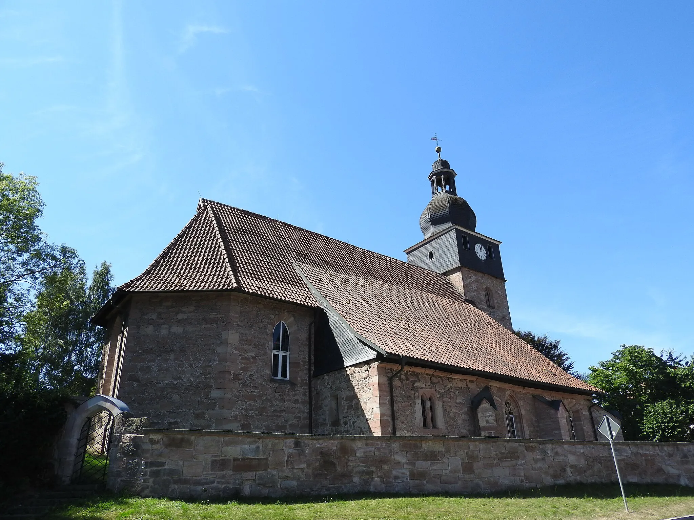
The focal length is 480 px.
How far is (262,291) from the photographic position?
1498 cm

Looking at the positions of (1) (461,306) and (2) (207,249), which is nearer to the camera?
(2) (207,249)

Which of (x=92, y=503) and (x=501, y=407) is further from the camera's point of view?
(x=501, y=407)

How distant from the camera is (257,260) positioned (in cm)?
1703

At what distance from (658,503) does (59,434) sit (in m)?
13.2

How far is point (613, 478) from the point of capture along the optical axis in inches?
521

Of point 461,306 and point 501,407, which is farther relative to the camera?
point 461,306

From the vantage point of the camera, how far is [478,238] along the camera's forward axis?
28906mm

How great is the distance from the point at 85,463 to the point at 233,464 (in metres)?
2.73

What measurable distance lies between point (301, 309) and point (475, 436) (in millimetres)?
6914

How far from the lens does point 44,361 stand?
84.8 feet

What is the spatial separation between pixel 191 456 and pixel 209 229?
10.7m

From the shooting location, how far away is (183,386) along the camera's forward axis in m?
13.5

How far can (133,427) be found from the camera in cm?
808

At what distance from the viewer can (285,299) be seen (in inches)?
605

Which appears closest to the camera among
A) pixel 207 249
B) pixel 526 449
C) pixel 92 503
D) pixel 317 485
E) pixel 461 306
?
pixel 92 503

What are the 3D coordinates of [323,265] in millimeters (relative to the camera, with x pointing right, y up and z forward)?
(-950, -239, 19531)

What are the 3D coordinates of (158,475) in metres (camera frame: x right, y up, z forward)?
(-3.08, -3.52, 7.90)

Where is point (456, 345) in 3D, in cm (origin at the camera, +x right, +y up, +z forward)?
(396, -308, 1745)

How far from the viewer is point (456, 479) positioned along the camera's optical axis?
10.3 meters

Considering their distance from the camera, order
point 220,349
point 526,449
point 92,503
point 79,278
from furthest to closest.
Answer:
point 79,278, point 220,349, point 526,449, point 92,503

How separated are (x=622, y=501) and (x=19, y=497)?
12.4m

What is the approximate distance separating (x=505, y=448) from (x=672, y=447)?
285 inches
